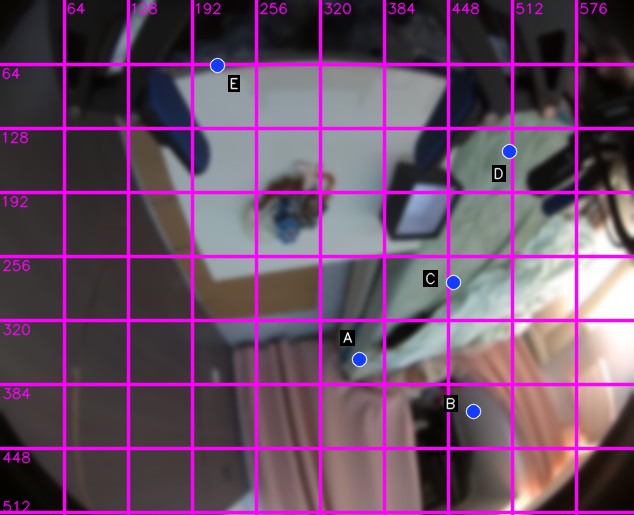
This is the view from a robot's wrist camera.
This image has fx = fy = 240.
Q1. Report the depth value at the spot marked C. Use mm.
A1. The spot marked C sits about 707 mm away.

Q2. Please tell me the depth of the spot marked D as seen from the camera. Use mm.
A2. Roughly 358 mm.

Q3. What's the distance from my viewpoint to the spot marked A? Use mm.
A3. The spot marked A sits about 1174 mm away.

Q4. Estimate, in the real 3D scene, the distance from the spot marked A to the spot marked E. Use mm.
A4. 1315 mm or so.

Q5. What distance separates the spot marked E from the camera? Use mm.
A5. The camera is 223 mm from the spot marked E.

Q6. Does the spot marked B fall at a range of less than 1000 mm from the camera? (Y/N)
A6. N.

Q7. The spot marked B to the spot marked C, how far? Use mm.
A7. The distance is about 2080 mm.

